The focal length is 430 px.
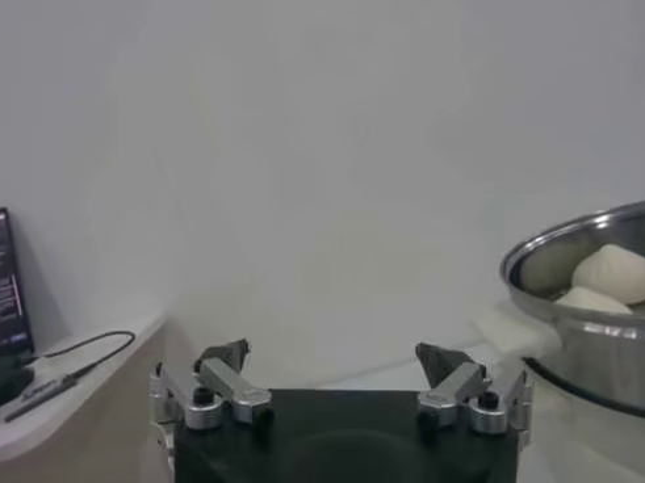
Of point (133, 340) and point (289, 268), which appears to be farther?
point (289, 268)

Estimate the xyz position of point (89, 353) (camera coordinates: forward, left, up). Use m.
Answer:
(0.603, 0.330, -0.159)

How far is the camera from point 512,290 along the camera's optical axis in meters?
0.373

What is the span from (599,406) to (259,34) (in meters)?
0.650

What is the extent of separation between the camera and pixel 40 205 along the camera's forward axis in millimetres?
744

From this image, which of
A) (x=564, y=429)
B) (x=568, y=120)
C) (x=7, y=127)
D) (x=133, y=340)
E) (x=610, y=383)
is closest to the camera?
(x=610, y=383)

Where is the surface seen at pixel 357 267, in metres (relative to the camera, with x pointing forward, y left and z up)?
(0.723, -0.058, -0.043)

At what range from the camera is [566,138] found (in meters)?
0.674

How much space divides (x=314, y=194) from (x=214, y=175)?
16.9 centimetres

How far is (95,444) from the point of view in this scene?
31.79 inches

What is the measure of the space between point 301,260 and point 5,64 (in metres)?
0.592

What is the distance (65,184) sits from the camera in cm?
73.6

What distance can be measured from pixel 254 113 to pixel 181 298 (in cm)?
33.9

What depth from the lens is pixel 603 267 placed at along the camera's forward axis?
0.450 meters

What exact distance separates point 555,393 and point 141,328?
0.570m

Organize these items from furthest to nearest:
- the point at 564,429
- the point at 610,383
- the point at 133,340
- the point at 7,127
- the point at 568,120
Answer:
1. the point at 7,127
2. the point at 568,120
3. the point at 133,340
4. the point at 564,429
5. the point at 610,383

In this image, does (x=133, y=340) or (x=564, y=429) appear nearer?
(x=564, y=429)

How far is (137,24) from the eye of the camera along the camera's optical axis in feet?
2.266

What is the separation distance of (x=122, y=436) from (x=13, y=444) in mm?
439

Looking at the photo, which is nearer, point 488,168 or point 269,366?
point 488,168

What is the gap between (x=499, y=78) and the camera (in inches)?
26.33

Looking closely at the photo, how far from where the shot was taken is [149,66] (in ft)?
2.293

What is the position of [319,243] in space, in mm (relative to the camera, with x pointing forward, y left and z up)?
(722, 5, -4)
